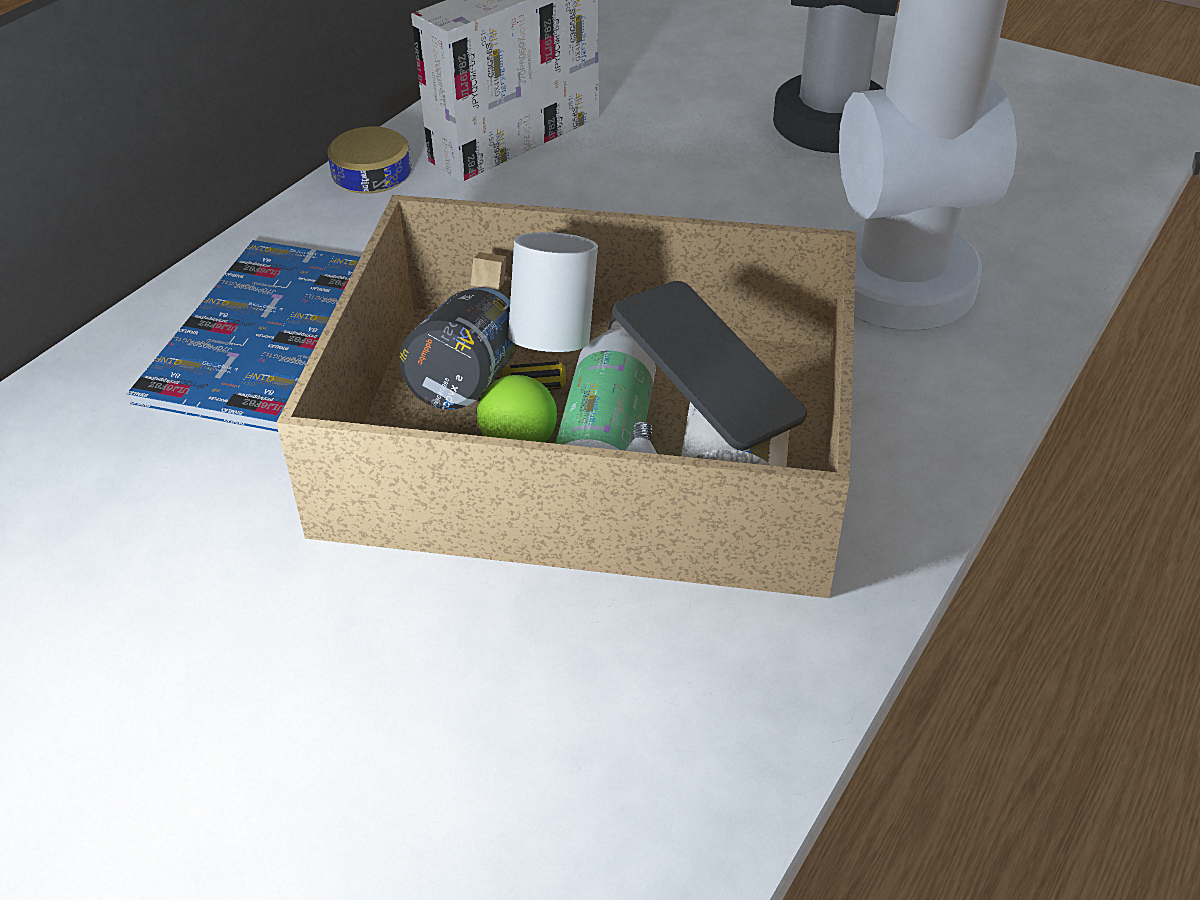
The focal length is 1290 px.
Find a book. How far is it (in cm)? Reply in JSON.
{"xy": [248, 337], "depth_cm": 115.4}
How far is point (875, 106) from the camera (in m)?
1.07
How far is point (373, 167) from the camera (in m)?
1.32
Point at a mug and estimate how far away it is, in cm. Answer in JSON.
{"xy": [552, 291], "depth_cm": 100.8}
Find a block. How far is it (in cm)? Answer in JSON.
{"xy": [488, 270], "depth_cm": 109.2}
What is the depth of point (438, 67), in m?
1.29
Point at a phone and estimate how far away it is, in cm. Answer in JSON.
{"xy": [710, 364], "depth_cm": 97.5}
